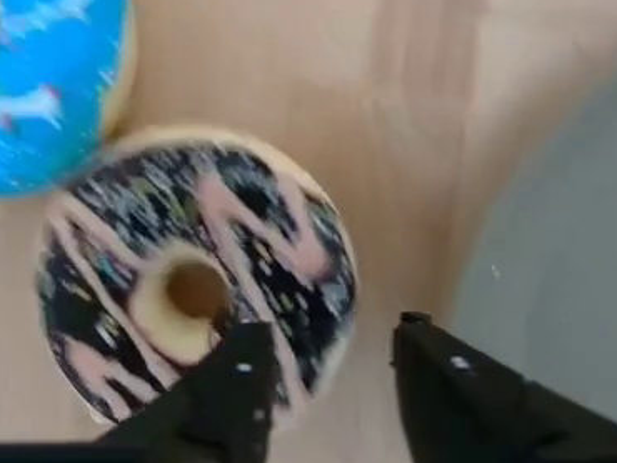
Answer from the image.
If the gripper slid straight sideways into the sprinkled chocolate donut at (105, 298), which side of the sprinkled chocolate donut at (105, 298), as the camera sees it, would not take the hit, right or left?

Left.

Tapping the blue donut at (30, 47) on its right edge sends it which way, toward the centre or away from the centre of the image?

Away from the centre.

